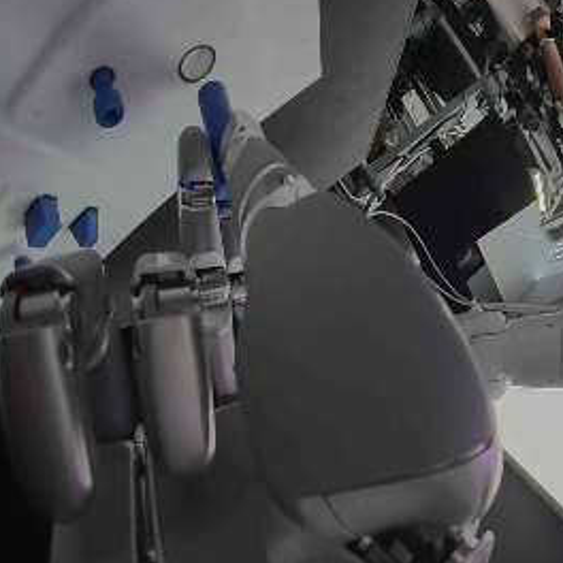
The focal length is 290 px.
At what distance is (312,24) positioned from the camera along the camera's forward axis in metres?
0.164

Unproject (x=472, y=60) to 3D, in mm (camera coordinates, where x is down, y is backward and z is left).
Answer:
(-744, -917, -839)

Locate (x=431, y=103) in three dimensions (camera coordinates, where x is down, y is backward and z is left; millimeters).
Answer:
(-728, -1247, -793)

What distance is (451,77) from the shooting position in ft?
3.524

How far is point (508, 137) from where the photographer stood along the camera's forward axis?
3.008ft

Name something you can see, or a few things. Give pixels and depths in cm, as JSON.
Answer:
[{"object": "slim blue peg", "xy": [214, 122], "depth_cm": 12.9}, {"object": "short stud", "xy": [105, 97], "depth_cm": 9.8}]

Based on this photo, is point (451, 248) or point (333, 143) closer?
point (333, 143)

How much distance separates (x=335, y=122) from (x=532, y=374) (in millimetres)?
412

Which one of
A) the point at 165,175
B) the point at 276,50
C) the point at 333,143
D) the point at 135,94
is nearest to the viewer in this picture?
the point at 135,94

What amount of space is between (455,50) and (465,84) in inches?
5.50

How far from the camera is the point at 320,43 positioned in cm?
19.1

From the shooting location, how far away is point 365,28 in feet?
0.666

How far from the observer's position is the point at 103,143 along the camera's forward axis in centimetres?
14.0

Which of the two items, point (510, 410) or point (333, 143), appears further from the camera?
point (510, 410)

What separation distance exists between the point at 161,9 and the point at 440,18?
140.0 centimetres

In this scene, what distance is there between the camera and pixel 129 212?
0.737ft

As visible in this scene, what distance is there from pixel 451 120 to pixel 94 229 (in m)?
1.383

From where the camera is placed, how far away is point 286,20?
0.486 ft
